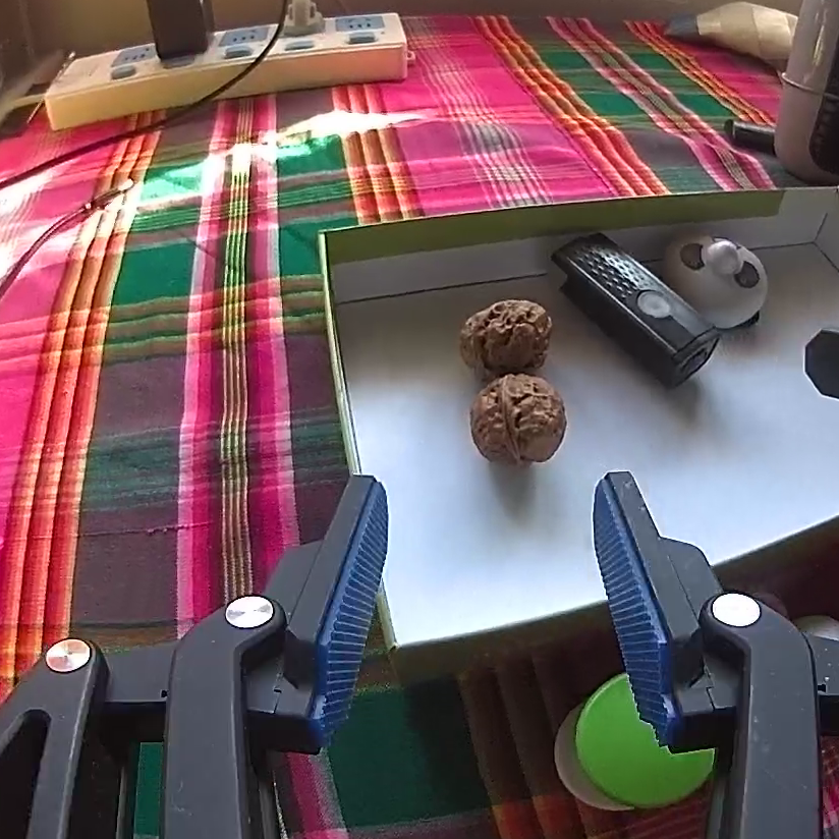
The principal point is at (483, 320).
Express the location of the green disc relative to the camera as a 3D vector in cm, with the axes being x right, y down, z forward.
(2.8, 8.9, 11.0)
How is the black remote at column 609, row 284 positioned relative to the camera? Give its x, y, z in cm, where the axes are x right, y down, z forward.
(4.3, -1.7, 22.1)
Find the white mouse-shaped gadget in the camera frame (x right, y down, z forward) and report its coordinates in cm.
(9.3, -2.1, 23.6)
